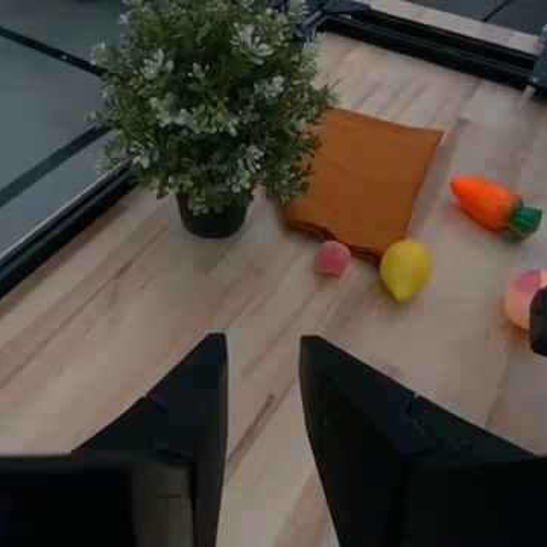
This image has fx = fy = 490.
What would a ruler say the orange carrot @ <493, 204> is, lengthwise (inches)? Answer in JSON.

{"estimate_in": 3.5}

Does the lemon @ <407, 260> surpass 0.9in in width? Answer in JSON.

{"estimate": true}

Which is nearer in depth, the lemon @ <407, 260> or the potted plant @ <215, 107>? Answer in JSON.

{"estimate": "potted plant"}

How far from the camera would you say the orange carrot @ <493, 204> is (inches)? Answer in JSON.

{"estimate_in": 19.1}

Does a 0.7in opening suffice to grasp the orange carrot @ <493, 204> across its width? Answer in JSON.

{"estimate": false}

Guess how far the small pink ball @ <333, 257> is from the lens. (in inches) Answer in JSON.

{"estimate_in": 17.7}

